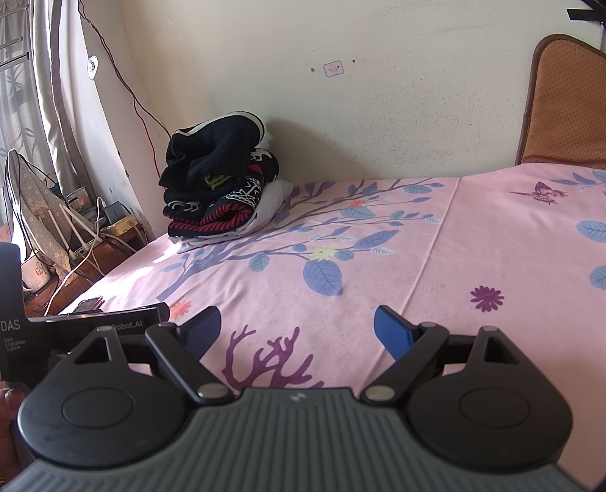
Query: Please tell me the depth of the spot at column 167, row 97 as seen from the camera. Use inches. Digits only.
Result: 24.7
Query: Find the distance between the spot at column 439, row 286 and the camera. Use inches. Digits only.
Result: 7.1
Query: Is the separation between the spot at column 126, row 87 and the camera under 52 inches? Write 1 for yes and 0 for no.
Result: 1
